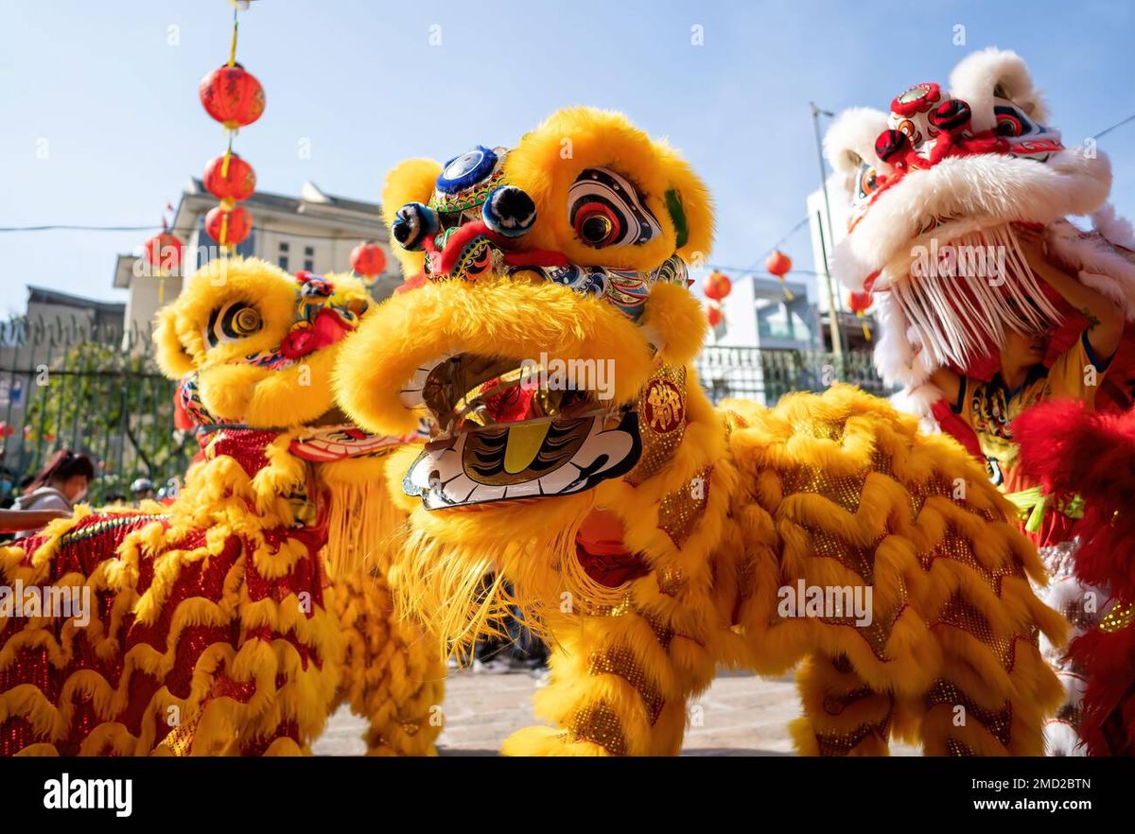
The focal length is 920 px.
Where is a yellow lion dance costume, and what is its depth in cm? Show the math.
Location: (672, 477)
Endpoints: (388, 217), (1040, 750)
Apparent size = √((1040 - 388)² + (750 - 217)²) = 842 px
Actual size ≈ 165.7 cm
Distance = focal length · actual size / apparent size = 920 · 165.7 / 842 = 181.0 cm
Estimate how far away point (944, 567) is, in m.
1.865
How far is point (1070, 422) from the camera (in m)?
1.840
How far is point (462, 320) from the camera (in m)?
1.570
